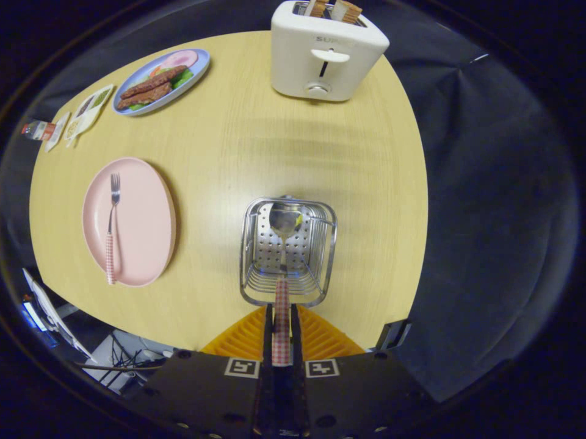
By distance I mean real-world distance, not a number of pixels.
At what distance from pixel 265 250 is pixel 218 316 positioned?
0.496 feet

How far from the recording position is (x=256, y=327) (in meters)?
0.10

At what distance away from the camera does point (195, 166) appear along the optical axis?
0.24 meters

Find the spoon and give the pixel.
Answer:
[282,256]

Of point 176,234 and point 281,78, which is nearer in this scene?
point 281,78

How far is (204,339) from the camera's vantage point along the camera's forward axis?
25.2cm

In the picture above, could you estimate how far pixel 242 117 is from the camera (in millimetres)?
245

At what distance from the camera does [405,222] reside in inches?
10.86

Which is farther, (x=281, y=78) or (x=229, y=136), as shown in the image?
(x=229, y=136)

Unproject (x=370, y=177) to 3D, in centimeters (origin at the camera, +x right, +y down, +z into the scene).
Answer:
(11.3, -7.1, 26.8)

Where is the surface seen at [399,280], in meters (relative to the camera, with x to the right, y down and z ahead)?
(0.176, 0.114, 0.276)

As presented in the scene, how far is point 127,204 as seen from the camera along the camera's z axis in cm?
22.2

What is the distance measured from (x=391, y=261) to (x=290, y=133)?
0.27 m

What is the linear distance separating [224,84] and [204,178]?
0.20 meters

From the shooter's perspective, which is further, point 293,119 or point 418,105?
point 418,105

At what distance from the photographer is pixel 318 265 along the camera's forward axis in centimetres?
24.4

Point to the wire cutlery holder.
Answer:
(321, 269)

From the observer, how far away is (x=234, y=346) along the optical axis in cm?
7.9

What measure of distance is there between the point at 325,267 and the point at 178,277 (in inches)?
8.51
